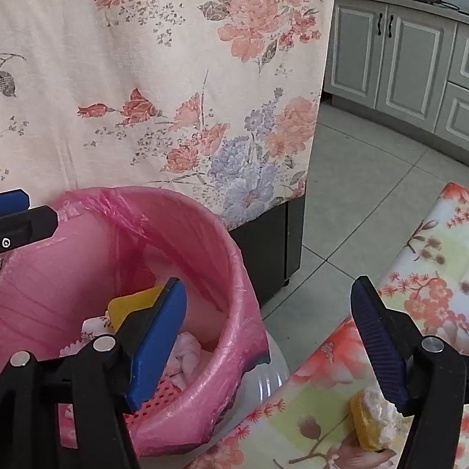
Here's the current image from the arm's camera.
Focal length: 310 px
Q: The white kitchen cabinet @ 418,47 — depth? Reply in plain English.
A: The depth is 1.278 m.
